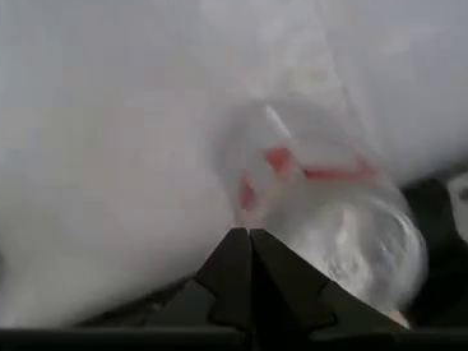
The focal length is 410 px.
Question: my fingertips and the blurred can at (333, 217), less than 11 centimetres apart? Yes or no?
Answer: Yes.

